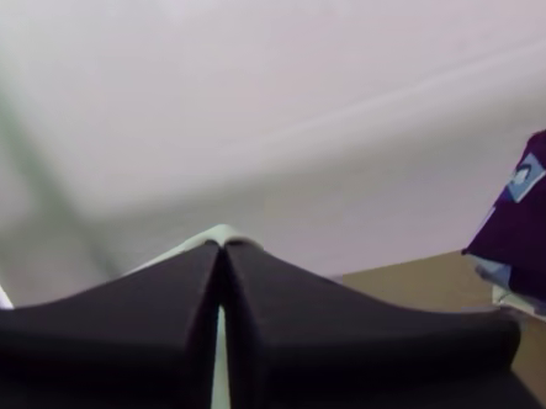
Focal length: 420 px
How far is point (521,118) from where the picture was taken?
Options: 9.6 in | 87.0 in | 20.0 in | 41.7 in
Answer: 20.0 in
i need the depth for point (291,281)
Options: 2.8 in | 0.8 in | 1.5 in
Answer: 2.8 in
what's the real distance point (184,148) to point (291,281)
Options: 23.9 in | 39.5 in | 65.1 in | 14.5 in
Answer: 23.9 in
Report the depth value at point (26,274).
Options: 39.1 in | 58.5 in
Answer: 39.1 in
